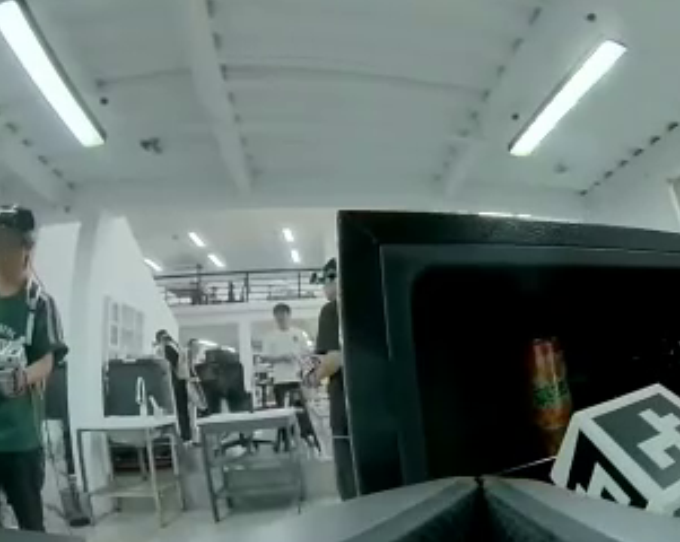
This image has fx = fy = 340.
**Based on this photo, what's the distance between point <340, 159> and point <355, 12> (feet)? A rough figure will do.**
6 feet

**Point <340, 159> — depth (feet)? A rough figure will do.**
13 feet

**Could you estimate how far point <355, 12> is from the camera (feet)? A rough figure will do.**
7 feet

**Does point <403, 335> lie beyond 1 foot of the camera?**
no

**Depth of point <421, 168> from the viewer (feet)? A rough figure will do.**
13 feet

**Estimate the depth separation of point <202, 366> relative to point <448, 235>. I need it in feet. A rough figure will do.**
12 feet

**Tell me the distance between point <448, 235> and point <202, 366>. I need it in feet. A rough figure will do.**
14 feet

**What is the depth value of point <534, 12> (feet)? A rough figure will do.**
6 feet

